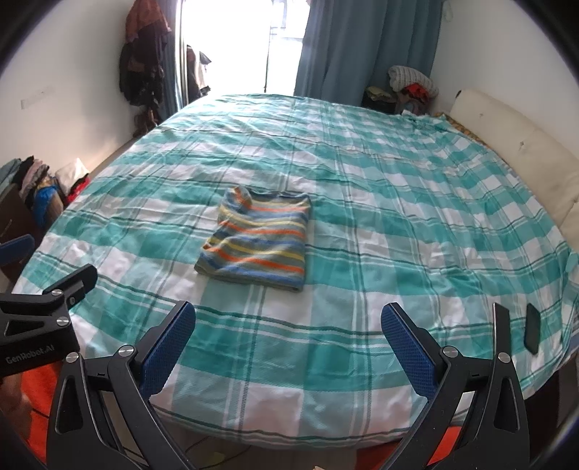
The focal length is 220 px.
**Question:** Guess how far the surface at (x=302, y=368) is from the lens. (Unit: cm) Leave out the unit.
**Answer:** 27.4

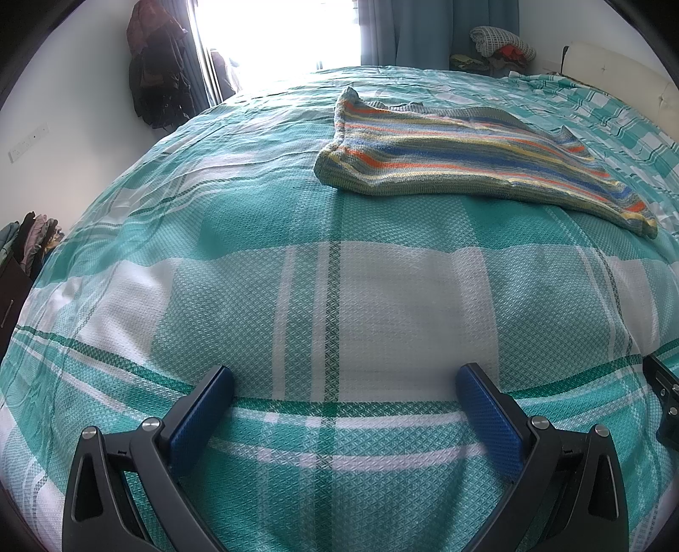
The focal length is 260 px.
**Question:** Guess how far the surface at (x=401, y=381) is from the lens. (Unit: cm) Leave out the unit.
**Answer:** 8.9

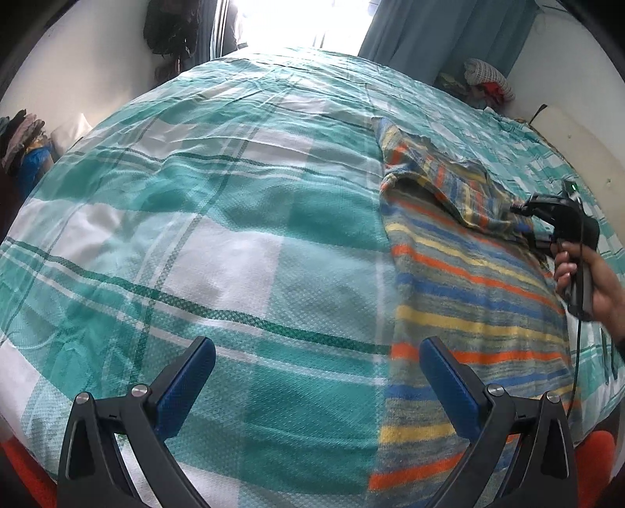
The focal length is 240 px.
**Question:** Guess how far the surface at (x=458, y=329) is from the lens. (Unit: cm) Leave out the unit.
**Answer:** 16.0

